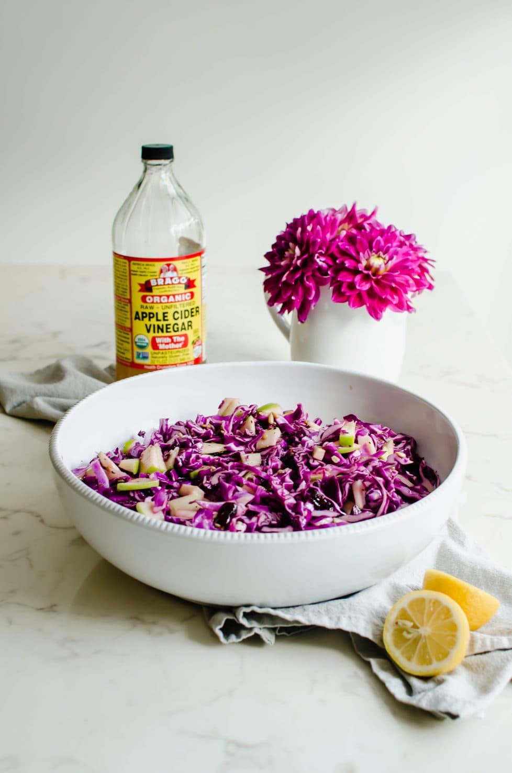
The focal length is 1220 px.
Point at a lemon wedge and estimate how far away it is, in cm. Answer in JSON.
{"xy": [426, 633], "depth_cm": 88.2}
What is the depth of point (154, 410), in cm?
115.4
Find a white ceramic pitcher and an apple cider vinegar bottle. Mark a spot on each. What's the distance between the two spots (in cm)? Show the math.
White ceramic pitcher: at (346, 338), depth ≈ 129.4 cm
Apple cider vinegar bottle: at (158, 272), depth ≈ 124.9 cm
Gap across the image ≈ 20.7 cm
Depth gap = 129.4 − 124.9 = 4.5 cm
Straight-line distance = √(gap across the image² + depth gap²) = √(20.7² + 4.5²) = 21.2 cm
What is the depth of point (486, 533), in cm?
107.9
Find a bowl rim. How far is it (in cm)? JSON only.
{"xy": [256, 536], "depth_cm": 86.1}
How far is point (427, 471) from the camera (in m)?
1.06
